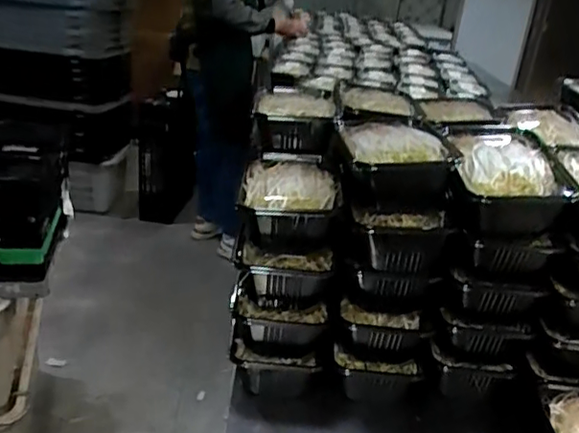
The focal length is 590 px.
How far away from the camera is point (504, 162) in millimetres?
645

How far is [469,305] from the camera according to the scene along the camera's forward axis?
27.35 inches

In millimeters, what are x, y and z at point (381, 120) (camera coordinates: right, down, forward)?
(119, -125, 766)

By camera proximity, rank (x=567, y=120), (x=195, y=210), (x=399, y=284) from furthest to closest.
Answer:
(x=195, y=210)
(x=567, y=120)
(x=399, y=284)

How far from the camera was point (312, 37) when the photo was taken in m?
1.895

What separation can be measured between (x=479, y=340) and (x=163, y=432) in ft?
4.330

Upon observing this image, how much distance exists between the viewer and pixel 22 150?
133.8 centimetres

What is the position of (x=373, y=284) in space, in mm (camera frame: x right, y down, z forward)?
(97, 78, 677)

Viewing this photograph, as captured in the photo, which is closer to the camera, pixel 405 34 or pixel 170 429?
pixel 170 429

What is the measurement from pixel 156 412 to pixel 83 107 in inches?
56.94

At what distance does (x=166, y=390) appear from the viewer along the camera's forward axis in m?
1.879

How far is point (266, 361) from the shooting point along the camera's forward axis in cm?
69.6

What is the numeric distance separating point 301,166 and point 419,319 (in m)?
0.236

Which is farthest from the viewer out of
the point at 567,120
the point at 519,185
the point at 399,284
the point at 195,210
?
the point at 195,210

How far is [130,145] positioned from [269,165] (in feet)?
7.115

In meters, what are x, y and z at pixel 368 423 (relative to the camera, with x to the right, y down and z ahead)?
(0.099, 0.259, 0.735)

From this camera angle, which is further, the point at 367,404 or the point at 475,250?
the point at 367,404

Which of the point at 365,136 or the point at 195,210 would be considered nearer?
the point at 365,136

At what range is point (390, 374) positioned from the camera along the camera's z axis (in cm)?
70.4

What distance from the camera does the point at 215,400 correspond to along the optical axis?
5.755 ft

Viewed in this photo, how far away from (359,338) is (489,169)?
246mm

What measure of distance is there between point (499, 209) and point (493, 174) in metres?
0.038

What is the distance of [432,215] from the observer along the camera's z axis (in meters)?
0.647
